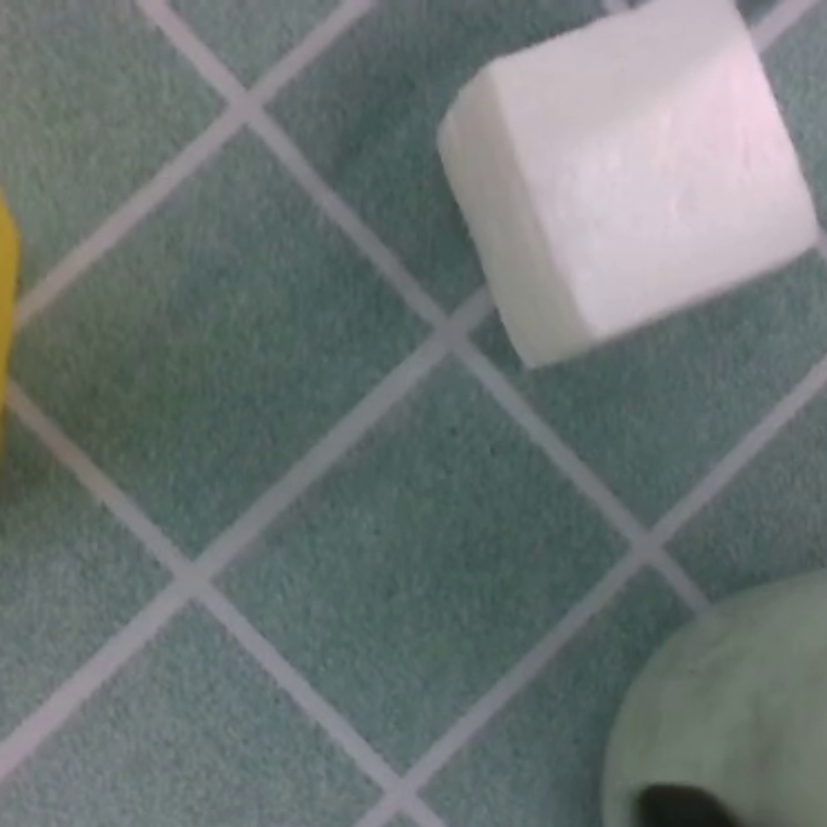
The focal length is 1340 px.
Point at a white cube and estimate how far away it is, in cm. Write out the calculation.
Location: (621, 167)
Edge pixels: (471, 232), (779, 114)
Size in pixels = √((779 − 471)² + (232 − 114)²) = 330 px
Actual size ≈ 4.1 cm
Depth = focal length × actual size / size in pixels = 1340 × 4.1 / 330 = 16.6 cm
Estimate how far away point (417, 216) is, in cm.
19.7
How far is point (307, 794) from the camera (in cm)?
18.8
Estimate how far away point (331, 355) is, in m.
0.193
